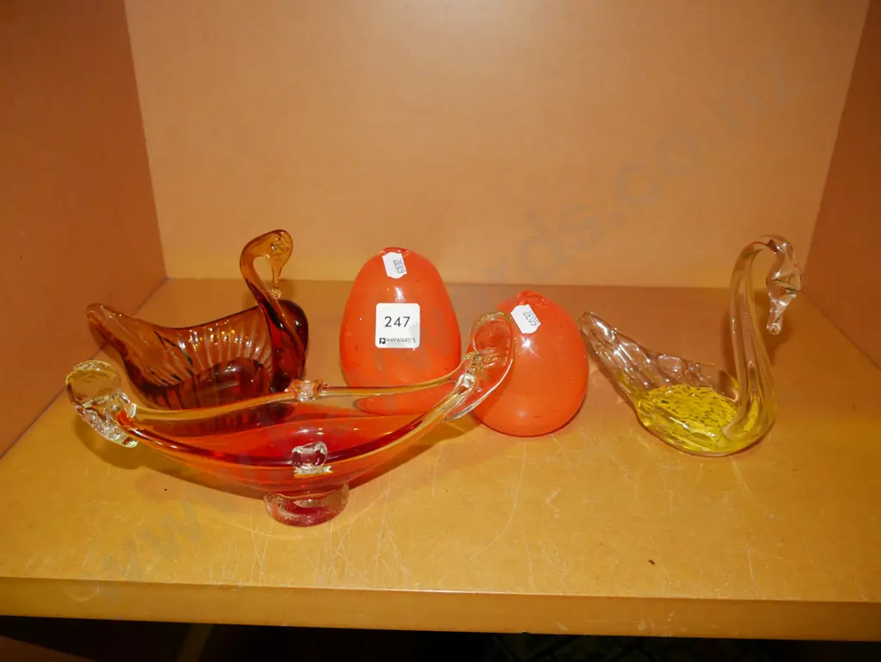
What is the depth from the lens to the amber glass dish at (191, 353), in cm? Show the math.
Opposite edges: (89, 330), (293, 246)
Physical size parallel to the image plane ≈ 18.5 cm
Size in pixels = √((293 − 89)² + (330 − 246)²) = 221 px
Focal length ≈ 760 px
Distance = focal length × physical size / size in pixels = 760 × 18.5 / 221 = 63.6 cm
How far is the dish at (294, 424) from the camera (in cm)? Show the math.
Opposite edges: (71, 405), (514, 354)
Physical size parallel to the image plane ≈ 30.6 cm
Size in pixels = √((514 − 71)² + (405 − 354)²) = 446 px
Distance = focal length × physical size / size in pixels = 760 × 30.6 / 446 = 52.1 cm
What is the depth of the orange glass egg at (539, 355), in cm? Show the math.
Opposite edges: (529, 289), (529, 437)
Physical size parallel to the image plane ≈ 12.0 cm
Size in pixels = 437 − 289 = 148 px
Distance = focal length × physical size / size in pixels = 760 × 12.0 / 148 = 61.6 cm
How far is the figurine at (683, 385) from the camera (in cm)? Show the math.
Opposite edges: (595, 356), (799, 268)
Physical size parallel to the image plane ≈ 17.4 cm
Size in pixels = √((799 − 595)² + (356 − 268)²) = 222 px
Distance = focal length × physical size / size in pixels = 760 × 17.4 / 222 = 59.6 cm
